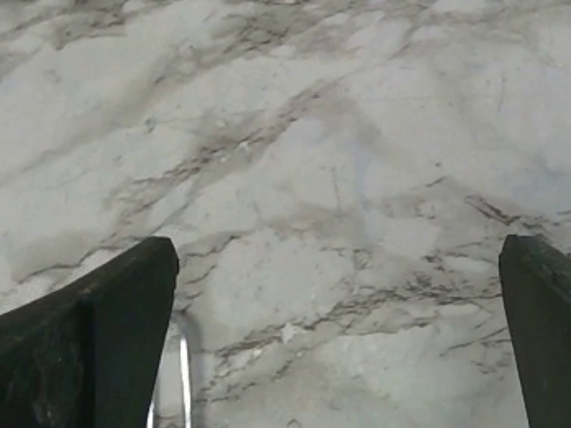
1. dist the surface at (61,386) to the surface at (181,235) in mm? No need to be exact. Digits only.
216
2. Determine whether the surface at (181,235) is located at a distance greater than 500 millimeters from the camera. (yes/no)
No.
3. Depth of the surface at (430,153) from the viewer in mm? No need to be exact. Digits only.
271
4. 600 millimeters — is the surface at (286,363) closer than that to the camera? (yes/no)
Yes.
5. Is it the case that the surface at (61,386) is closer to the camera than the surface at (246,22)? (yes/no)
Yes.
